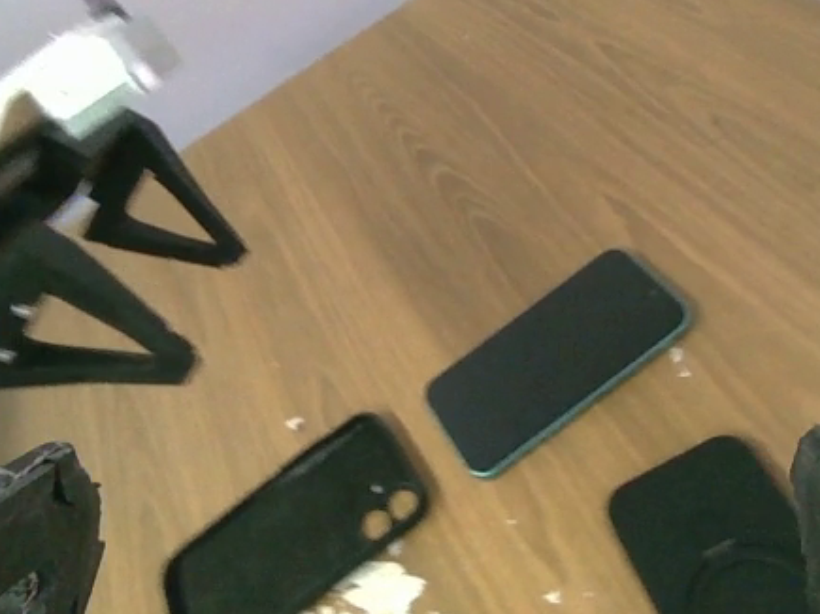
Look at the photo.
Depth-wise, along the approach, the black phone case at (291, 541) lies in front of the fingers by 21.2 centimeters.
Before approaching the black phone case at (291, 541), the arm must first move 8.3 centimeters to the left and 25.7 centimeters down.
